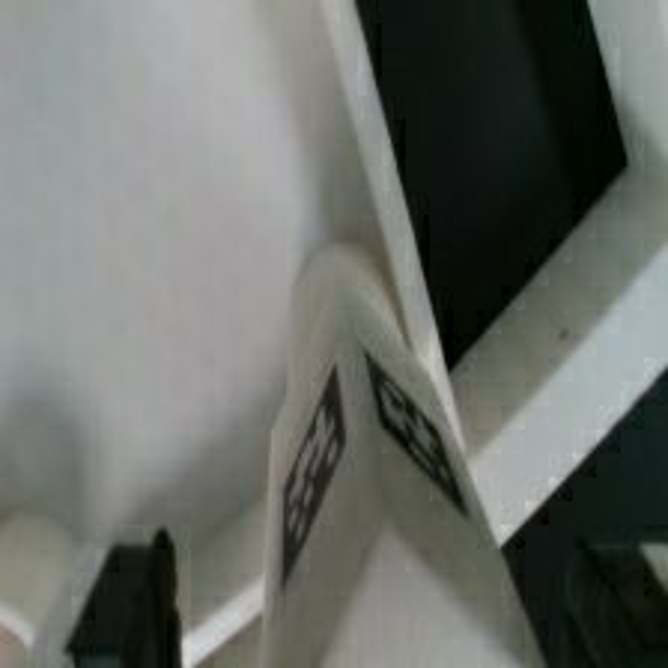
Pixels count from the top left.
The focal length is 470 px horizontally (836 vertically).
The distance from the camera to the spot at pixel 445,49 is 14 cm.
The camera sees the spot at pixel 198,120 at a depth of 13 cm.
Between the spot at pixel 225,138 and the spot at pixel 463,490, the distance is 9 cm.
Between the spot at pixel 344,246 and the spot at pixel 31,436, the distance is 10 cm.
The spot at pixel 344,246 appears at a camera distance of 14 cm.
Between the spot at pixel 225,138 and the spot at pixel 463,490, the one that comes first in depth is the spot at pixel 463,490.
